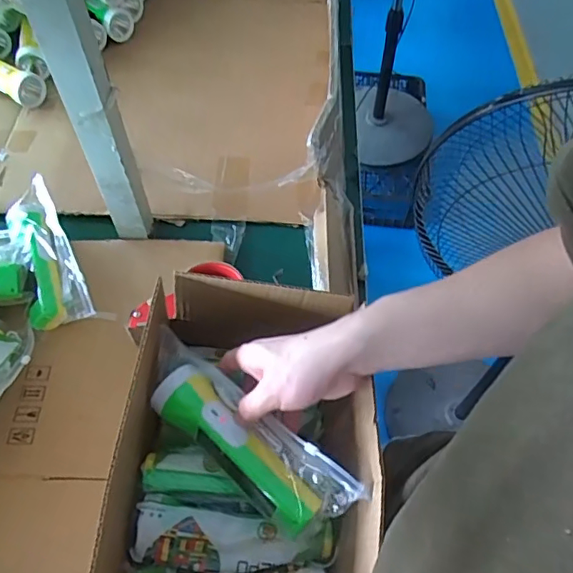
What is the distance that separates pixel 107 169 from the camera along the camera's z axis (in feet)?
1.983

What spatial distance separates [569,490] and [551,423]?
0.094 feet

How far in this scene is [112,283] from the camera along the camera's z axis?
664 mm

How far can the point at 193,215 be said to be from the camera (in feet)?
2.455

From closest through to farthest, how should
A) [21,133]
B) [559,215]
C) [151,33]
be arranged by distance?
[559,215] < [21,133] < [151,33]

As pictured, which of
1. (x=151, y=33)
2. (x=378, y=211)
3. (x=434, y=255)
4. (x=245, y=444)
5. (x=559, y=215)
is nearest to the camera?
(x=559, y=215)

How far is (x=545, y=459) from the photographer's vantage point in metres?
0.214

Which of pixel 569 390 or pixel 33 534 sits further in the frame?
pixel 33 534

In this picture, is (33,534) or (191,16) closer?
(33,534)

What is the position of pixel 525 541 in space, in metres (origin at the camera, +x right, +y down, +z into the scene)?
(0.095, 0.101, 0.212)

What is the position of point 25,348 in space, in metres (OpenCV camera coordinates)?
(-0.307, 0.073, 0.627)

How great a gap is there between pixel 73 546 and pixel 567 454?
1.604 ft

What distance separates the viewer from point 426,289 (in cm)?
39.0

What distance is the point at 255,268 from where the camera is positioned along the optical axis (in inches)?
28.55

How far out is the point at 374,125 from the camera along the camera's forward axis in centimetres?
165.7

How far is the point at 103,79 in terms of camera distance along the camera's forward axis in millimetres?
538

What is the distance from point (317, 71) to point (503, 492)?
32.81 inches

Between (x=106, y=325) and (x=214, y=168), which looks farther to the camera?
(x=214, y=168)

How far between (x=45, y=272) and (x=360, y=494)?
0.460 metres

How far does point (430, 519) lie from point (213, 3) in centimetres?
100.4

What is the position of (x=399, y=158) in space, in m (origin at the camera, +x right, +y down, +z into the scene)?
(0.343, -0.389, 1.624)

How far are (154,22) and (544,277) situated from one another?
899mm

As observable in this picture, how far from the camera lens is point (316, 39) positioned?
94.8 centimetres
